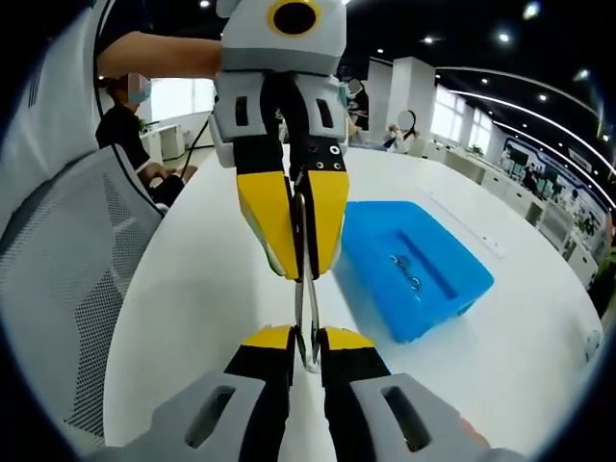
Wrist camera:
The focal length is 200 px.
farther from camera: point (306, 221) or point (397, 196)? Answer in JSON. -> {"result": "point (397, 196)"}
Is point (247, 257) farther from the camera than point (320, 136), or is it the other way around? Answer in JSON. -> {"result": "point (247, 257)"}
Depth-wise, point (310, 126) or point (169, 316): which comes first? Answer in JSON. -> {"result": "point (310, 126)"}
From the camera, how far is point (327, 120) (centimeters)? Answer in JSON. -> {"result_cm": 10.2}
